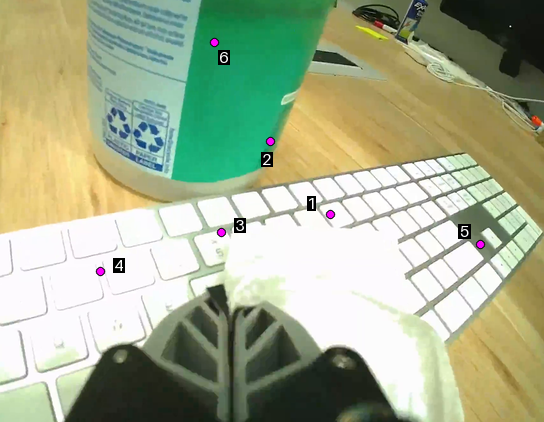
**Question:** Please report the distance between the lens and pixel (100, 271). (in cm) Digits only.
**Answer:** 10.6

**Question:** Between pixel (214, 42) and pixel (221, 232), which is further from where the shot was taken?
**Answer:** pixel (221, 232)

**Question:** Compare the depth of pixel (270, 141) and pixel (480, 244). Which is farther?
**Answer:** pixel (480, 244)

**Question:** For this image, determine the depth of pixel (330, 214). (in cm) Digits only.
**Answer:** 17.6

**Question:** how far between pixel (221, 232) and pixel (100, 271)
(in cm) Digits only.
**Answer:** 5.4

